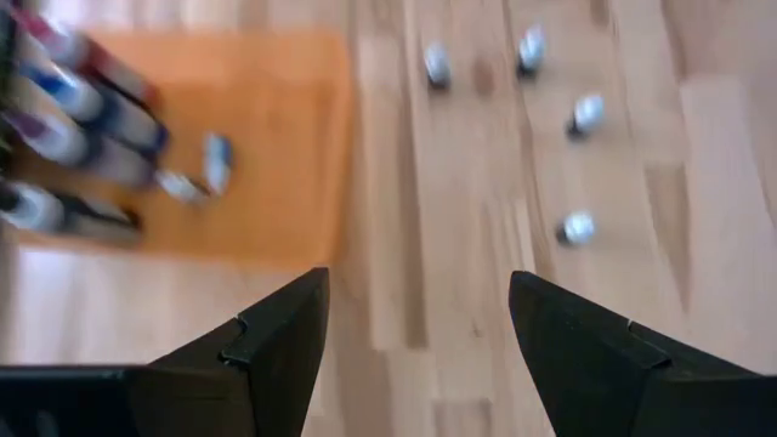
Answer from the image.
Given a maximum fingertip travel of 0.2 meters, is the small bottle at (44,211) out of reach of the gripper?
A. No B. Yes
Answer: B.
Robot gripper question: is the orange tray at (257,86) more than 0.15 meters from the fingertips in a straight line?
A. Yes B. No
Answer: A.
